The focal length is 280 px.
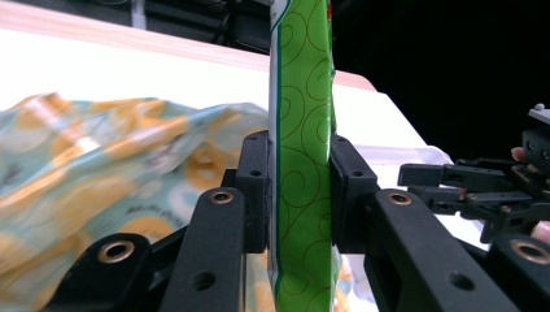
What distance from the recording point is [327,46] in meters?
0.093

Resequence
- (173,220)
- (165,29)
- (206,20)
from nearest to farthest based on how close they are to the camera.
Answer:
1. (173,220)
2. (165,29)
3. (206,20)

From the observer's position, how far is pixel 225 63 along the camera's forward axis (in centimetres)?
50.6

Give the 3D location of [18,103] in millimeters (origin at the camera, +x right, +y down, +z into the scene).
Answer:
(-237, -48, 259)

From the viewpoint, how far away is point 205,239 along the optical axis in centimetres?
6.1

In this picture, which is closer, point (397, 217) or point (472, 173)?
point (397, 217)

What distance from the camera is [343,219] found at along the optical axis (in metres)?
0.084

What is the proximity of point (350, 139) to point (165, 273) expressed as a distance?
45.2cm

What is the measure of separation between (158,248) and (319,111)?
6.2cm

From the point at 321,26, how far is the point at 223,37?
1111 mm

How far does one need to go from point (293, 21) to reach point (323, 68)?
19 millimetres

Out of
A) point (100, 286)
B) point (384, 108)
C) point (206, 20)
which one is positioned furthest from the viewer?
point (206, 20)

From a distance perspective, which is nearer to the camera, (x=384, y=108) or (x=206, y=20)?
(x=384, y=108)

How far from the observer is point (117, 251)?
62mm

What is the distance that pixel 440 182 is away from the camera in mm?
276

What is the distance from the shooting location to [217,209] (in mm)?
71

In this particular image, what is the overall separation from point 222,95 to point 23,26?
0.258 metres

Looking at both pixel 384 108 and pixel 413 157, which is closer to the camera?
pixel 413 157

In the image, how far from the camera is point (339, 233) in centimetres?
8.7

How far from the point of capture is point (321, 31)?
92mm

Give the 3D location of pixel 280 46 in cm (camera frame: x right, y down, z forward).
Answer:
(0.2, -3.7, 9.4)

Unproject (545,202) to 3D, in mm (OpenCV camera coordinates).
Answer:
(209, 36, 215)

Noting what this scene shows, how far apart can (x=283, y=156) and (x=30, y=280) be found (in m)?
0.199
